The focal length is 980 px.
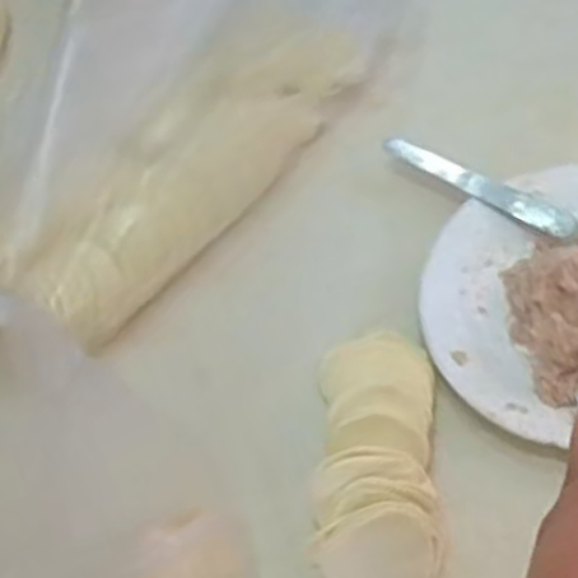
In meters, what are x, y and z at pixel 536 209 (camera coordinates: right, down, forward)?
(0.172, -0.056, 0.670)

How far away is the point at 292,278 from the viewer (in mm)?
678

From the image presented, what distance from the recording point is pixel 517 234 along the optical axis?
671 mm

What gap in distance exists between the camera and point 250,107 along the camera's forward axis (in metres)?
0.747

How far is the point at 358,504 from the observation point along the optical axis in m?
0.550

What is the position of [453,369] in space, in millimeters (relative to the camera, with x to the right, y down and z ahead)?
(103, 51, 607)

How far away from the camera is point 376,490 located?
0.543 metres

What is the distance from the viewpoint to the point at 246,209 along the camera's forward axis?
72.8 centimetres

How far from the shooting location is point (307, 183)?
28.57 inches

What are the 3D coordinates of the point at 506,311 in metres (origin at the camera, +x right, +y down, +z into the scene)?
(0.144, 0.014, 0.641)

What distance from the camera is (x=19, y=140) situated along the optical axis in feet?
2.328

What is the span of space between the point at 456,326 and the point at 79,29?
0.324 metres

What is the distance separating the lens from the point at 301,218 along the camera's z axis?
70.7 centimetres
